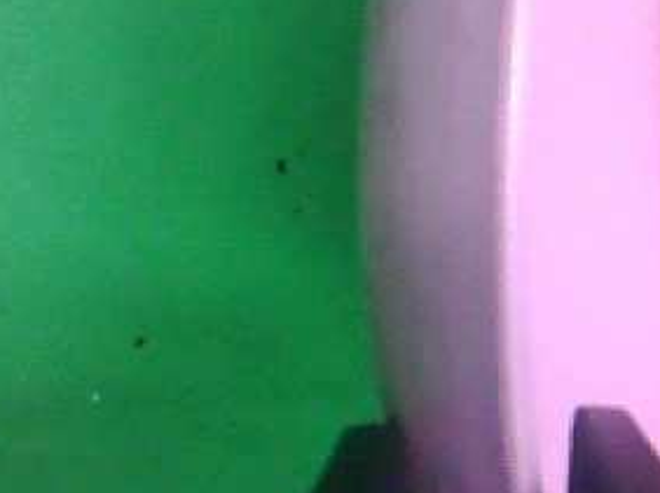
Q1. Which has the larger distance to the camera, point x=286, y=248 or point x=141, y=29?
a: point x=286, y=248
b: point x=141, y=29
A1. a

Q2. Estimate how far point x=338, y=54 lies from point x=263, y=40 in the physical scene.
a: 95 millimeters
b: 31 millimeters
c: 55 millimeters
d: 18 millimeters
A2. d

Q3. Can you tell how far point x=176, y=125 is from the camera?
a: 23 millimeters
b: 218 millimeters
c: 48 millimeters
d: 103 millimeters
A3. b

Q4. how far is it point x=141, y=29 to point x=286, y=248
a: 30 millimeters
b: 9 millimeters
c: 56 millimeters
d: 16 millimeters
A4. c

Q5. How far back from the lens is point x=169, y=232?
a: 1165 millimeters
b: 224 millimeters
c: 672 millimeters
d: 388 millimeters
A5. b

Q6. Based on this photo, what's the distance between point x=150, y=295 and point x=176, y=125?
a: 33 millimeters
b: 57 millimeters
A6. a

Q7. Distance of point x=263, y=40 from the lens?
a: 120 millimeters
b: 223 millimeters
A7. b

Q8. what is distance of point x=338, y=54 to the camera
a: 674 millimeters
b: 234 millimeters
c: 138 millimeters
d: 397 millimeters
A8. b

